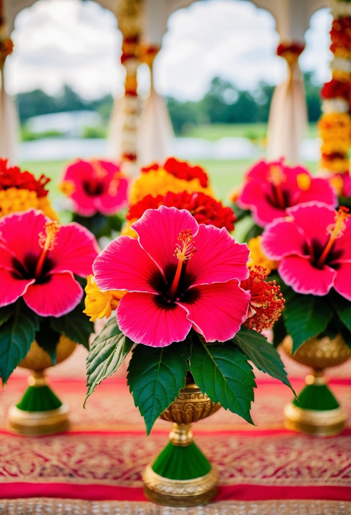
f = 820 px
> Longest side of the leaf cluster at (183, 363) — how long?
17.5 cm.
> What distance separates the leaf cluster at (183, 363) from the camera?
72.5 cm.
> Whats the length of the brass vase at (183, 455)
12.8 cm.
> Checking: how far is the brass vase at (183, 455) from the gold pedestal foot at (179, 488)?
3.4 cm.
